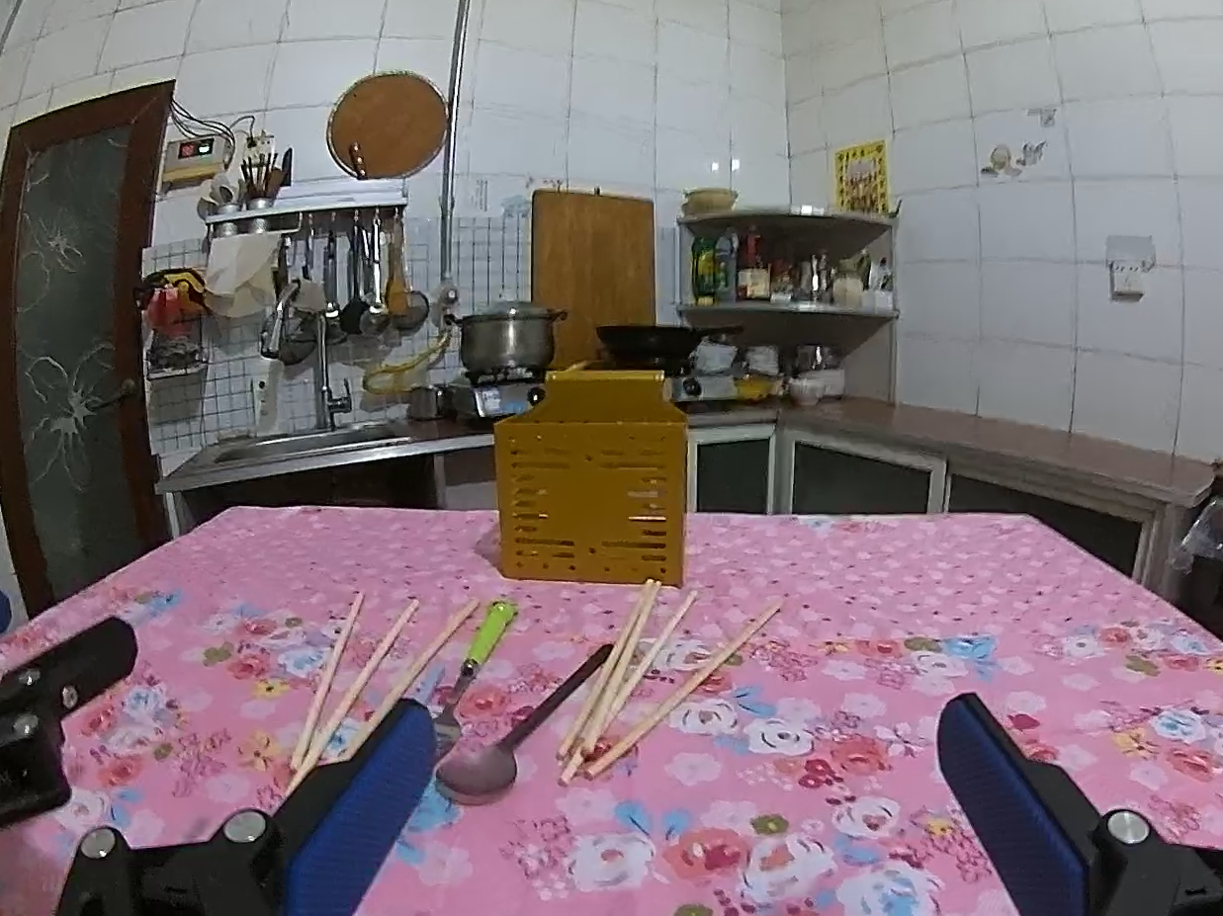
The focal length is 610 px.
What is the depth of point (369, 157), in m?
1.363
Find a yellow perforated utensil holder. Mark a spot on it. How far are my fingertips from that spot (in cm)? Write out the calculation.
Where the fingertips would meet: at (688, 688), depth ~ 12.9 cm
Yellow perforated utensil holder: at (590, 471), depth ~ 47.1 cm
Ahead = object depth - fingertip depth = 47.1 - 12.9 = 34.2 cm
Right of the fingertips ~ -7.3 cm
Down from the fingertips ~ -7.5 cm
Total distance = sqrt(ahead**2 + right**2 + down**2) = sqrt(34.2**2 + (-7.3)**2 + (-7.5)**2) = 35.8 cm
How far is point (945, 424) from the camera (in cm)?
148.5
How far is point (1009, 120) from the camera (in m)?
1.351
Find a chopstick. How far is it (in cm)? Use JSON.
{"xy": [601, 766], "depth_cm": 26.9}
